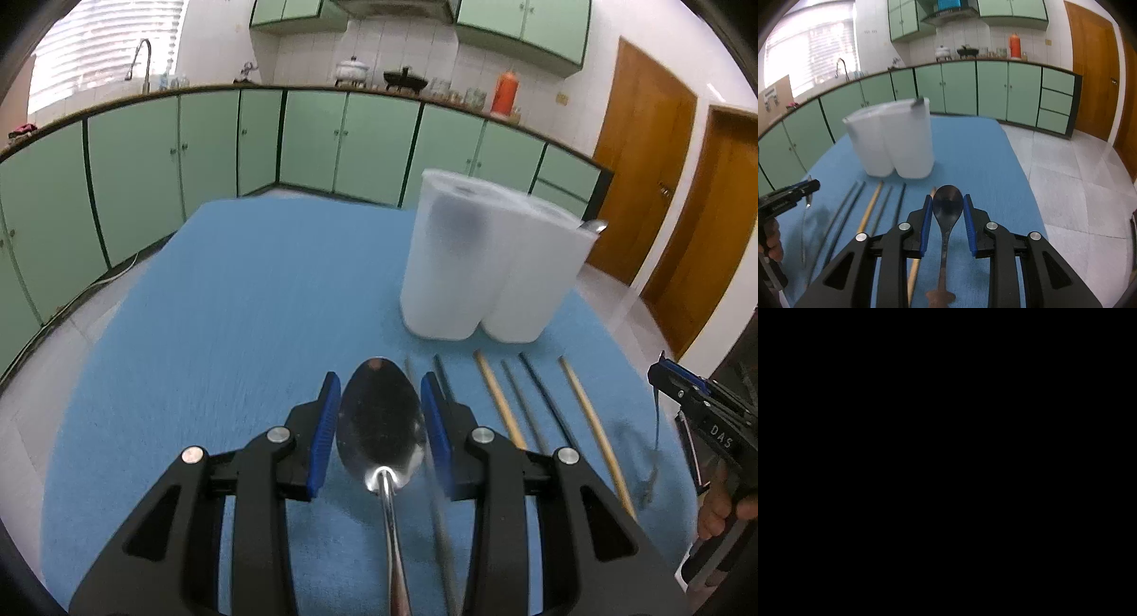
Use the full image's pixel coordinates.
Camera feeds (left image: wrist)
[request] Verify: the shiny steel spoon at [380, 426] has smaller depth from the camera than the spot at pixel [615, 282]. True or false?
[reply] True
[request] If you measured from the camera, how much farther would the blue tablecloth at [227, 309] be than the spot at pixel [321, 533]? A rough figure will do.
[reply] Close to 0.11 m.
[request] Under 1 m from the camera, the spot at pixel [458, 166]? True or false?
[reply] False
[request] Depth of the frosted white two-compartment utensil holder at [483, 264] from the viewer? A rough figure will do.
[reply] 0.19 m, roughly.
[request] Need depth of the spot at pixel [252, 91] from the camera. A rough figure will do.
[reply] About 1.21 m.
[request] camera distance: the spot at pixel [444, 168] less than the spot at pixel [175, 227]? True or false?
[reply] False
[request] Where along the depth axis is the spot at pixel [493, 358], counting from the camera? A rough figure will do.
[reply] Its depth is about 0.23 m.
